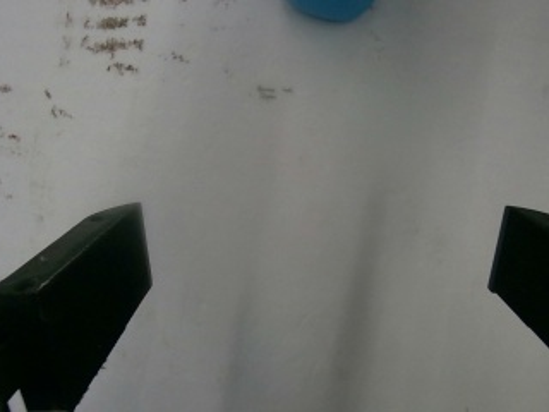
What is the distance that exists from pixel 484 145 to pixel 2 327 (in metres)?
0.177

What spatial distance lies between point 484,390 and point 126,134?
19.6cm

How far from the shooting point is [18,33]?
0.179 meters

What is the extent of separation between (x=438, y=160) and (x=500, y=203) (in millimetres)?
33

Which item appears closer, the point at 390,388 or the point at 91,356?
the point at 91,356

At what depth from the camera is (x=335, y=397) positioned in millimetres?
163

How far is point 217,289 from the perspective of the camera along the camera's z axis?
168mm

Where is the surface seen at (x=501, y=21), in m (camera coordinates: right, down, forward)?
(0.102, -0.083, 0.164)

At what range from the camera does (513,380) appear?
158 mm

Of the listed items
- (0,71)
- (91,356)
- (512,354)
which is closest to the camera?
(91,356)

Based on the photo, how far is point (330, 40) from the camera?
16.8 centimetres

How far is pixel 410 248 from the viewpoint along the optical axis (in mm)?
163

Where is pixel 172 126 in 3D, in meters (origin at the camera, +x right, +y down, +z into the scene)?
(-0.047, -0.037, 0.172)

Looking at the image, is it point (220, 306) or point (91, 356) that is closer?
point (91, 356)

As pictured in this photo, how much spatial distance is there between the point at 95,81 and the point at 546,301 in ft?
0.621

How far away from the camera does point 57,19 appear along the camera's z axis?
0.583 feet

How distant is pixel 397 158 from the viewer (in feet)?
0.540
